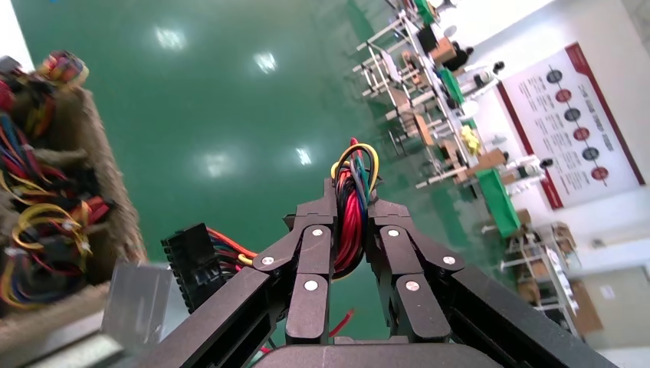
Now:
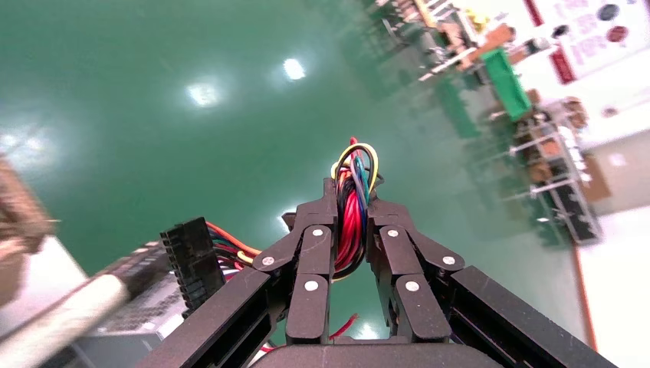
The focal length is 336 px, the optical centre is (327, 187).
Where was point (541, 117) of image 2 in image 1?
[531, 237]
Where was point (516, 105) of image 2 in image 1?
[506, 222]
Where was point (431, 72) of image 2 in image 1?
[427, 181]
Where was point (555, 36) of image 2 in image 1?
[542, 166]
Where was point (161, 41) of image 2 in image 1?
[199, 126]
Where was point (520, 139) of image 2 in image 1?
[510, 256]
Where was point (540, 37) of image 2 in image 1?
[530, 165]
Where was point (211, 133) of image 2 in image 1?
[222, 207]
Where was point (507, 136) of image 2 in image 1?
[499, 251]
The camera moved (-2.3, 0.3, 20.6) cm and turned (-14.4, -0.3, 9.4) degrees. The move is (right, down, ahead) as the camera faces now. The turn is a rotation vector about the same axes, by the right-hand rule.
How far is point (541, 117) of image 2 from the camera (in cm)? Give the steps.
Same point in image 1: (531, 237)
Lens distortion: small
Without the rotation = (531, 237) rotated by (14.4, 0.3, -9.4) degrees = (533, 118)
Disparity in x = 533 - 541 = -8 px, too small to triangulate
Estimated depth ≈ 625.3 cm
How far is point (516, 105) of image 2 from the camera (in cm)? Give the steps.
Same point in image 1: (506, 222)
Lens distortion: small
Without the rotation = (506, 222) rotated by (14.4, 0.3, -9.4) degrees = (508, 107)
Disparity in x = 508 - 516 = -8 px, too small to triangulate
Estimated depth ≈ 537.5 cm
